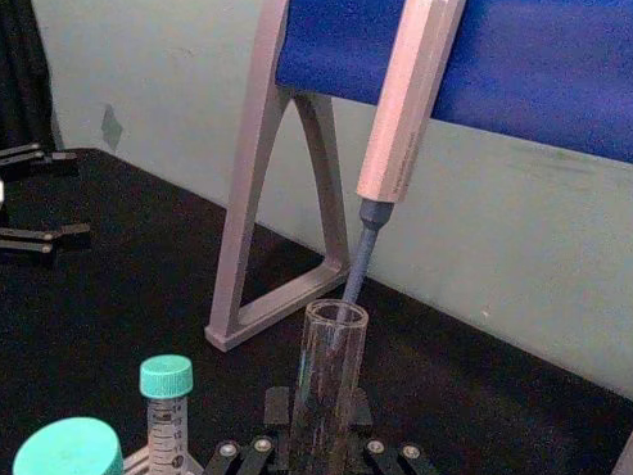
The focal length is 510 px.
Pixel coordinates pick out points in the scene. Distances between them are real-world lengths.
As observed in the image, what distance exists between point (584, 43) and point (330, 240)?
0.297 metres

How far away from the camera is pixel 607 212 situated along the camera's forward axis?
35.4 centimetres

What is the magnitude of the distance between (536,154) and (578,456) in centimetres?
20.7

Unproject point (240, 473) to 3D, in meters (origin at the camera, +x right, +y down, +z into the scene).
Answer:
(-0.019, 0.059, 0.125)

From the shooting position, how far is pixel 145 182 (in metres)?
0.717

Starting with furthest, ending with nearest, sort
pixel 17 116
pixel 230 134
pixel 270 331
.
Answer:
1. pixel 17 116
2. pixel 230 134
3. pixel 270 331

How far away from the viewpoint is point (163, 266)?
1.716ft

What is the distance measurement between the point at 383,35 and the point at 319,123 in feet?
0.391

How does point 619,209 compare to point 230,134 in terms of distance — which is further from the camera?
point 230,134

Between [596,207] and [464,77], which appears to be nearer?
[464,77]

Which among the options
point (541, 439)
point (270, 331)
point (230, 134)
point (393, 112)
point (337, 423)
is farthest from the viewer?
point (230, 134)

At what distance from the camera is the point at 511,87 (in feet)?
0.804

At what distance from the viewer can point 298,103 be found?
15.33 inches

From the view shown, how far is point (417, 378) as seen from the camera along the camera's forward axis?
1.287 ft

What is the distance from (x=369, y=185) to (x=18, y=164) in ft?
0.882

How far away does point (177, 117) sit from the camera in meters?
0.666

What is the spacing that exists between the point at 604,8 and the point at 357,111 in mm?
265

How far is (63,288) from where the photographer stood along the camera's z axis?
1.574ft

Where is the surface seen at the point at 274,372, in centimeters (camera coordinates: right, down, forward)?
(-3.3, 10.5, 39.1)

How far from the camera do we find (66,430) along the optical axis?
0.177 m

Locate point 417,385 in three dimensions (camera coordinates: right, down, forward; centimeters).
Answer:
(7.6, 11.2, 38.4)

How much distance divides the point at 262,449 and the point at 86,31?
2.605 ft

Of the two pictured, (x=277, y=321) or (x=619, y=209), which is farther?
(x=277, y=321)
